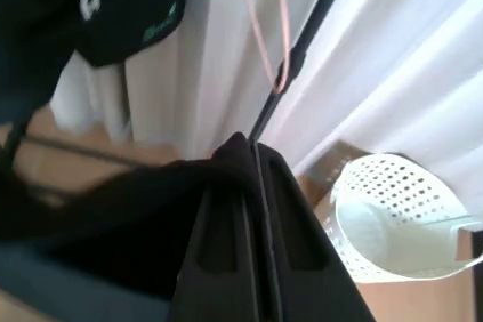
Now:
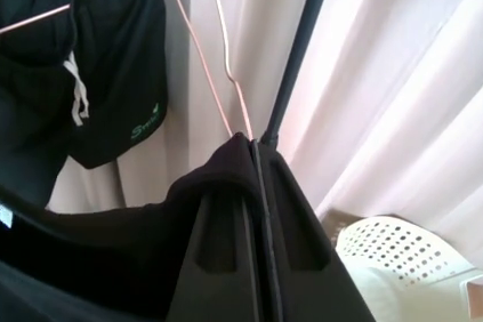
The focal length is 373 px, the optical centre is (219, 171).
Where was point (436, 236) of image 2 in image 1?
[438, 180]
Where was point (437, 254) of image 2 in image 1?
[436, 197]
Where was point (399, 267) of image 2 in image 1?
[394, 205]
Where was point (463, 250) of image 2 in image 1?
[462, 196]
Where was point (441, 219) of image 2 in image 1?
[446, 164]
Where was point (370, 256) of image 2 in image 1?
[368, 191]
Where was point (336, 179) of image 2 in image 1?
[352, 110]
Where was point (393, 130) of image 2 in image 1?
[424, 65]
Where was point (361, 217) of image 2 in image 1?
[368, 152]
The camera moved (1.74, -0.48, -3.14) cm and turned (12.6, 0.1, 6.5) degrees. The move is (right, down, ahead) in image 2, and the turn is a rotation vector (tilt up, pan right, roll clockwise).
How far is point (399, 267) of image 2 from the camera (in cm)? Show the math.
Same point in image 1: (394, 205)
Lens distortion: small
Corrected for the turn = (394, 205) rotated by (-12.6, -0.1, -6.5) degrees = (408, 269)
Disparity in x = 408 − 399 = 9 px, too small to triangulate
Estimated depth ≈ 133.4 cm
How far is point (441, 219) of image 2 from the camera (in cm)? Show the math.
Same point in image 1: (446, 164)
Lens distortion: small
Corrected for the turn = (446, 164) rotated by (-12.6, -0.1, -6.5) degrees = (450, 221)
Disparity in x = 450 − 441 = 9 px, too small to triangulate
Estimated depth ≈ 113.2 cm
